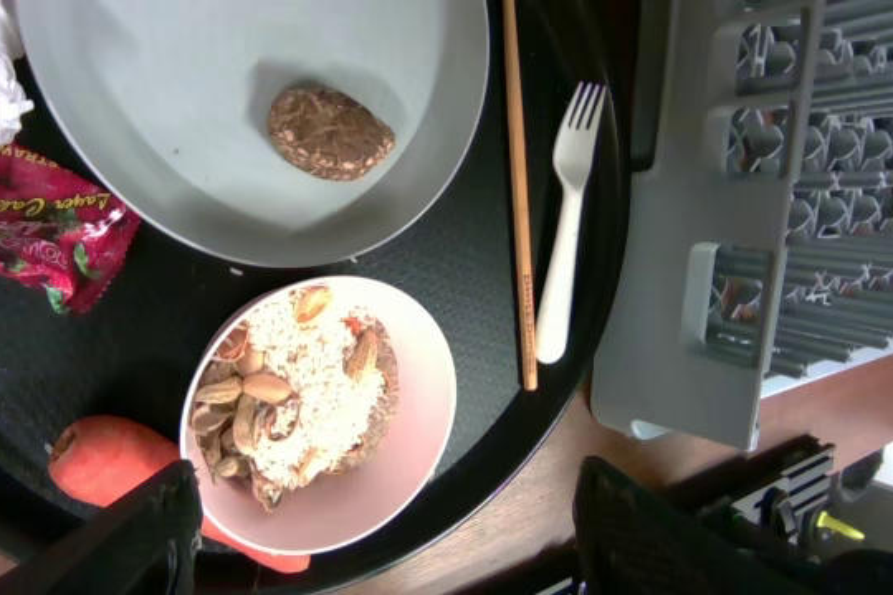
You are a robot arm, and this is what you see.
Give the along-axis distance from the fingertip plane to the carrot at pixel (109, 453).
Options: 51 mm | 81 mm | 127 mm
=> 81 mm
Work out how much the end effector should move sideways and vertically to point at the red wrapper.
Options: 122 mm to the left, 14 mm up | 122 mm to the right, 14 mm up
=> 122 mm to the left, 14 mm up
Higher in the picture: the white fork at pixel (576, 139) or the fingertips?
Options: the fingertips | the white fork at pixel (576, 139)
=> the white fork at pixel (576, 139)
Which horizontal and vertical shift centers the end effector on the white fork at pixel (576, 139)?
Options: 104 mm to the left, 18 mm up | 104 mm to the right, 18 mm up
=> 104 mm to the right, 18 mm up
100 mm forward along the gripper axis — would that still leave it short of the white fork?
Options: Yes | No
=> Yes
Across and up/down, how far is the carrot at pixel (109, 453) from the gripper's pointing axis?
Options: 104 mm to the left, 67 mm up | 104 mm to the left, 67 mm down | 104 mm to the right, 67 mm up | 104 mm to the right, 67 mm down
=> 104 mm to the left, 67 mm down
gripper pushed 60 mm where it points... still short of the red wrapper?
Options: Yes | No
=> Yes
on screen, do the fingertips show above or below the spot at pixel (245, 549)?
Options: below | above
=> above
